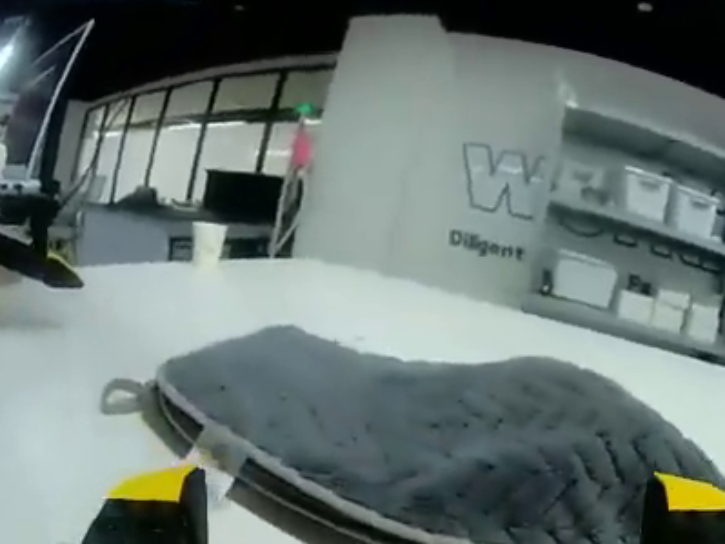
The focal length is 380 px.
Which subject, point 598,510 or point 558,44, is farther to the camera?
point 558,44

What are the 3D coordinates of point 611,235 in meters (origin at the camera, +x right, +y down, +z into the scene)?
(1.672, -0.281, 2.217)

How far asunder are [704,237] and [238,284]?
222.6cm

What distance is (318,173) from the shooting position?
286.0 centimetres

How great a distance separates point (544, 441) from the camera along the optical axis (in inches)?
5.95

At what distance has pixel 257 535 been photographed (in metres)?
0.138

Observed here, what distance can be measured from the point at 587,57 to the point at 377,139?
68.81 inches

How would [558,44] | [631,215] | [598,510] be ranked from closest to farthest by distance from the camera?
1. [598,510]
2. [631,215]
3. [558,44]

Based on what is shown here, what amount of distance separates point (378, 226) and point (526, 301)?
1218mm

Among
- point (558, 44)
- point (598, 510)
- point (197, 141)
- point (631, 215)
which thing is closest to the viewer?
point (598, 510)

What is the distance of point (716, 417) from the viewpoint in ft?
1.084

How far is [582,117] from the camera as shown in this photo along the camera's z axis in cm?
185.6

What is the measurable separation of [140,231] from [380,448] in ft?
7.430

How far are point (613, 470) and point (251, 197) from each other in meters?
3.852

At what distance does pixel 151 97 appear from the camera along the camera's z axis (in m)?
4.382

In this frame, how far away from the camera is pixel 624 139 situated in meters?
1.919

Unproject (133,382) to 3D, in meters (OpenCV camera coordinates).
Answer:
(-0.161, 0.071, 0.224)

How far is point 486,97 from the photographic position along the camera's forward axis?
98.89 inches

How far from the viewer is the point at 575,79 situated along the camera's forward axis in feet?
7.406

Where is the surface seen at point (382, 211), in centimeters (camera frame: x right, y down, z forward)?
(13.9, -43.1, 274.3)

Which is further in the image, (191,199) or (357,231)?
(191,199)

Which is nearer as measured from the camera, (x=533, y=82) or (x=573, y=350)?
(x=573, y=350)

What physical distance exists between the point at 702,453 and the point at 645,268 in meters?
2.676
